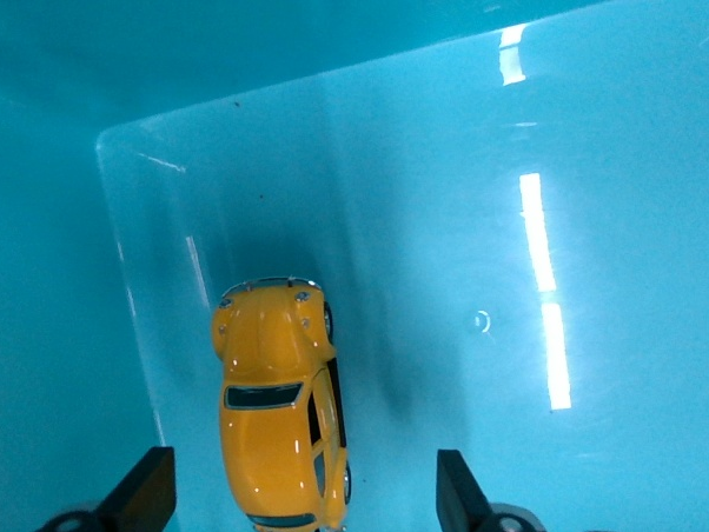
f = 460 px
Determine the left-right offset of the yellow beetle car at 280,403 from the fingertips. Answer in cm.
0.7 cm to the left
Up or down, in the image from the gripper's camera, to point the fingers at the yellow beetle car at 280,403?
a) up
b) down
a
